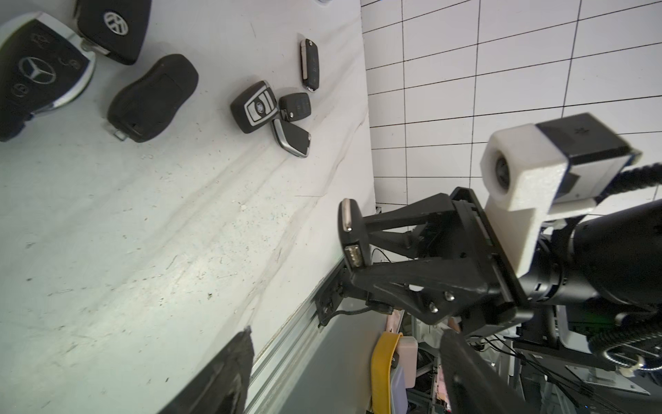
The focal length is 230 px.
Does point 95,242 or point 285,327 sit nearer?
point 95,242

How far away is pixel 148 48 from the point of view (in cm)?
18.8

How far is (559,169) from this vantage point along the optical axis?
0.102 metres

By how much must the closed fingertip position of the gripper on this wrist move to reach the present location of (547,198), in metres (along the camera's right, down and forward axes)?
(0.098, -0.055, 0.016)

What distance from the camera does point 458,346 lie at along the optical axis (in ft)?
0.262

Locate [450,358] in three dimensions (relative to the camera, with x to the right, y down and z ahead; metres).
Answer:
(0.038, 0.050, 0.082)

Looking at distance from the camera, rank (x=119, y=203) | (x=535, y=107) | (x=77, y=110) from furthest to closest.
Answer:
(x=535, y=107) > (x=119, y=203) > (x=77, y=110)

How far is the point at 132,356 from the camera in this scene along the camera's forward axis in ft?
0.614

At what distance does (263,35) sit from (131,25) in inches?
6.40

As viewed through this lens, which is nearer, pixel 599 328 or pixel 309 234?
pixel 599 328

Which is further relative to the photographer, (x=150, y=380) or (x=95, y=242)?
(x=150, y=380)

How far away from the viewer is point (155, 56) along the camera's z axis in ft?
0.632

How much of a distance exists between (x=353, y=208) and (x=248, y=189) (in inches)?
7.34

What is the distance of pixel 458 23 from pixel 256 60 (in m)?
0.491

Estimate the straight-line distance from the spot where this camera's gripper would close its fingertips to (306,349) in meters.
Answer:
0.371

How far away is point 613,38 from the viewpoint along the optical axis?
43.3 centimetres

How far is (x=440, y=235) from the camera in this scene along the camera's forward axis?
0.643ft

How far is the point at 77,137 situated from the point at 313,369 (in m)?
0.450

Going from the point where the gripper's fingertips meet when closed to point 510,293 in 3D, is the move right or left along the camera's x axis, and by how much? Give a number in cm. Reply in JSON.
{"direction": "right", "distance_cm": 10.7}

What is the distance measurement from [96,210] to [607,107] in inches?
31.07

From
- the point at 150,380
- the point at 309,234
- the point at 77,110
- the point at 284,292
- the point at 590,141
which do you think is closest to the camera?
the point at 590,141

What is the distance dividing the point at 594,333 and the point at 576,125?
7.30 inches

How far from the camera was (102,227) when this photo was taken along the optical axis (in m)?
0.169

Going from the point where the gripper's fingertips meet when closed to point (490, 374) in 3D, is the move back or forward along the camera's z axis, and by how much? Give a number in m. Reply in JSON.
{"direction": "back", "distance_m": 0.026}

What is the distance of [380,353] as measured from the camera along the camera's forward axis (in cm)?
72.5

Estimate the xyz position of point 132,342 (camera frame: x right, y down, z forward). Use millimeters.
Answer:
(-170, 102, 187)

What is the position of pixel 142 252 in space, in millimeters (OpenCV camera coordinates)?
(-164, 34, 191)
